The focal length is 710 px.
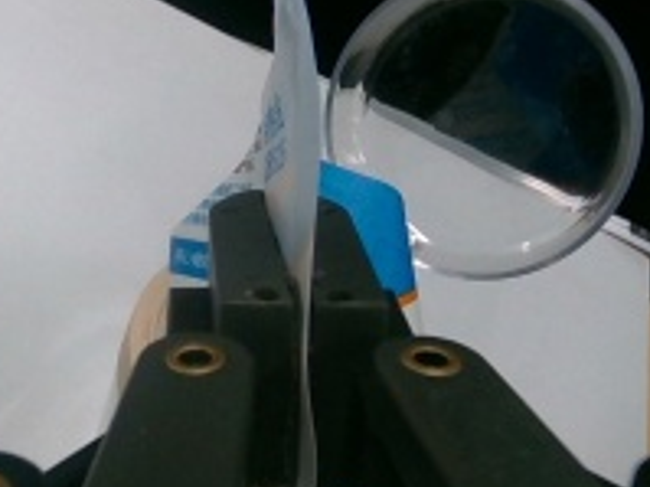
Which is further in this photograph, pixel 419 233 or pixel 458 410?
pixel 419 233

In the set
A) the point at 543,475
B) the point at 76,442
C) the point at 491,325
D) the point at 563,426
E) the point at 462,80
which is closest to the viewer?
the point at 543,475

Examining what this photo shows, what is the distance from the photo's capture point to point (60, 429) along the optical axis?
24.4cm

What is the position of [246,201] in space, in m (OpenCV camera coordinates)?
(-0.014, -0.007, 0.124)

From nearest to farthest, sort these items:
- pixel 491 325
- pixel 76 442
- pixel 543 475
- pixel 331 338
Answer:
pixel 543 475 → pixel 331 338 → pixel 76 442 → pixel 491 325

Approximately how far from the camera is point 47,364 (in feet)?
0.85

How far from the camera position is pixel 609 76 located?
17.8 centimetres

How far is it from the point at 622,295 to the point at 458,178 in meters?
0.26

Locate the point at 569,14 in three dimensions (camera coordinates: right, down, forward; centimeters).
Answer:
(5.6, -5.3, 17.6)

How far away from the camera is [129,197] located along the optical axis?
1.088ft

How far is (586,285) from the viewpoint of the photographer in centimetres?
42.0

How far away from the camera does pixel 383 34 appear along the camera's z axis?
0.639ft

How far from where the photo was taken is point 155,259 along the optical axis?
313mm

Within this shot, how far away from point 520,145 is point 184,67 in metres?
0.27

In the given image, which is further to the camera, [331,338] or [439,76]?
[439,76]

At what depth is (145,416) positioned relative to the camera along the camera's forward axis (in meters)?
0.07

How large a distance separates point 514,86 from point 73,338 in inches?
7.24

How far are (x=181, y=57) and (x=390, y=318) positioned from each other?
1.187 feet

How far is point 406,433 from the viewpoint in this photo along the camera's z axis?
0.07 metres

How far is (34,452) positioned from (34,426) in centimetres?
1.0

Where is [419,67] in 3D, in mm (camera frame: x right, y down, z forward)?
(25, -48, 201)

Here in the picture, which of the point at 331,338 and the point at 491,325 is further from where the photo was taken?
the point at 491,325

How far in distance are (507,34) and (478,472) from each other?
15.1cm
